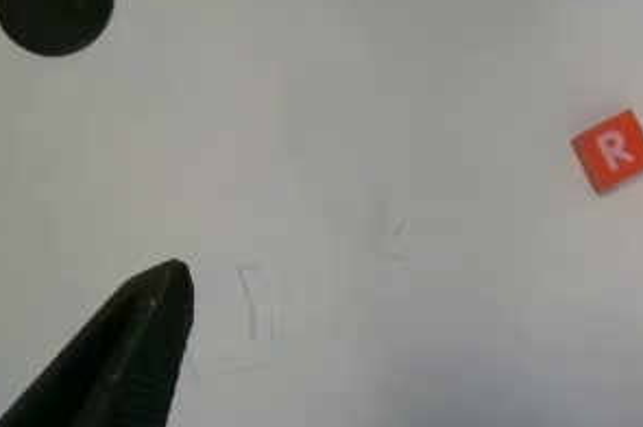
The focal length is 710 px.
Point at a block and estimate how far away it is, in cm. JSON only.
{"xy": [615, 153], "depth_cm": 33.6}
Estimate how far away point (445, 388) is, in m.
0.345
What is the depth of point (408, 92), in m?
0.349
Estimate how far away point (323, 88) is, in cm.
34.8
